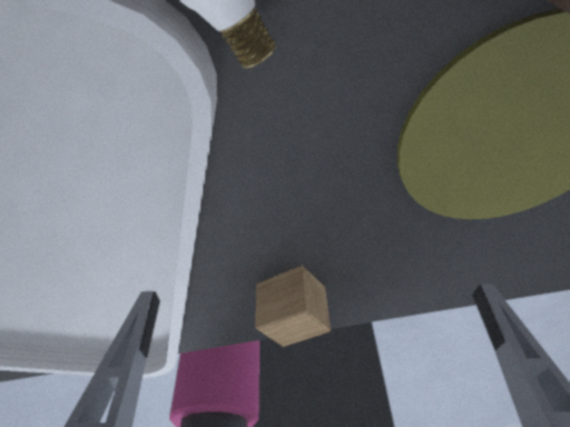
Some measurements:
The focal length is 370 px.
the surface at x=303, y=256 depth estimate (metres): 0.221
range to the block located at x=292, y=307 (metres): 0.210
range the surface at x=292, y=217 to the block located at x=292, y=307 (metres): 0.053
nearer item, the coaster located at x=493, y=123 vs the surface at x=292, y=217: coaster located at x=493, y=123
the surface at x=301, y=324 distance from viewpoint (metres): 0.213
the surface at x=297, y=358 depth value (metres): 1.561
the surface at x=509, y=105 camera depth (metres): 0.149
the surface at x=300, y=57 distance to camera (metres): 0.136
